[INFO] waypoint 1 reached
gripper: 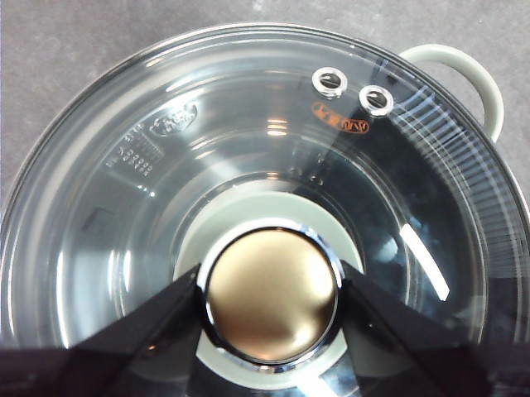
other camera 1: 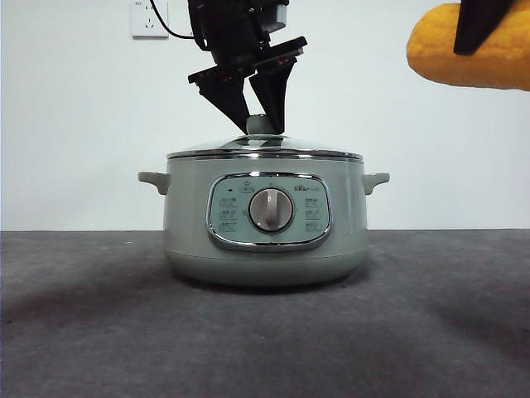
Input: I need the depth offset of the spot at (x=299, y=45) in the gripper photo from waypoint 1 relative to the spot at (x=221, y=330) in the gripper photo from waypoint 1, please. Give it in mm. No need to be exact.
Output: 46
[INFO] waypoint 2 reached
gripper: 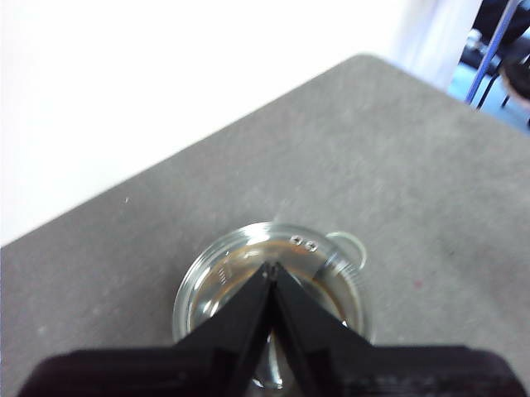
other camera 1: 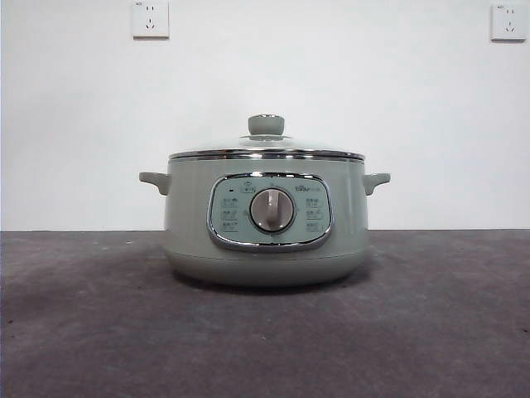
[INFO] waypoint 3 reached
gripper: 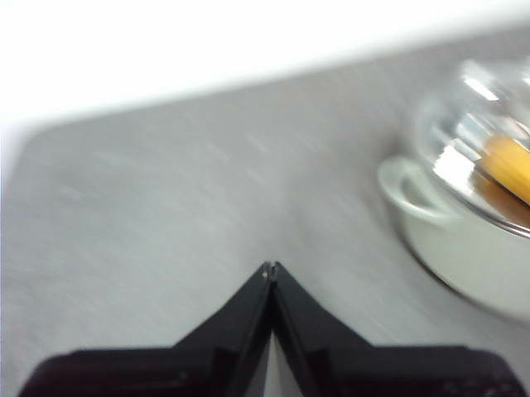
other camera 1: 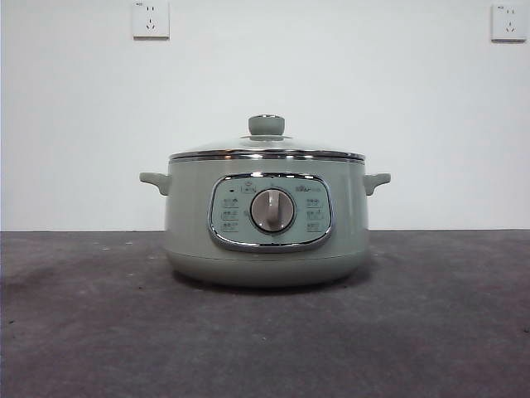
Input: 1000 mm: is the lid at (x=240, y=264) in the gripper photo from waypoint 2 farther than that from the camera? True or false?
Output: false
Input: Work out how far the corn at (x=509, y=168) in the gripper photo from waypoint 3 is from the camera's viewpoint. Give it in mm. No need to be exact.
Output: 403
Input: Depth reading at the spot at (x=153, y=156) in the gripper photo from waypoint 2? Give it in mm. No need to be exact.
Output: 785
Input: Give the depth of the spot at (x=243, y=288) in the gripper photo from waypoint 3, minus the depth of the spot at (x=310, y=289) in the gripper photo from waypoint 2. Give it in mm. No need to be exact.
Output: -404
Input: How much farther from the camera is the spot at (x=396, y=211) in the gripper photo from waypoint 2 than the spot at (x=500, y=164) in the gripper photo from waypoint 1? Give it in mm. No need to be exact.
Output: 548
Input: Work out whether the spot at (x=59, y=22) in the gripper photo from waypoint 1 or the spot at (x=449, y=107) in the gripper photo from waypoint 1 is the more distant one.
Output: spot at (x=59, y=22) in the gripper photo from waypoint 1
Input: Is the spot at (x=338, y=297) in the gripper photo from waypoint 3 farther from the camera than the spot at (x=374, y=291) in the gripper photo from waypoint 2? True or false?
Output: false
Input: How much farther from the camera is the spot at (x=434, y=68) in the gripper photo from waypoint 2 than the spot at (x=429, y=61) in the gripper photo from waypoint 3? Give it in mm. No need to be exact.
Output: 643
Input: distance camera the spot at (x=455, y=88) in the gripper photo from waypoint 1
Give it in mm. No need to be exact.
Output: 337
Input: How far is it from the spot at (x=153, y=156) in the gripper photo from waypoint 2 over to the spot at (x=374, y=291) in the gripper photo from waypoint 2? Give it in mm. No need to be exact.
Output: 508
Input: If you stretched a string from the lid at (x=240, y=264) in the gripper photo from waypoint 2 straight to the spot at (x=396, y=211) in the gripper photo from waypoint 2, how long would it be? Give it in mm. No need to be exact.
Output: 344
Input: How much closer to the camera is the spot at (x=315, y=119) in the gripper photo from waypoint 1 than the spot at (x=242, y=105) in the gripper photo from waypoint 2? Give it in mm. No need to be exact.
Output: 690
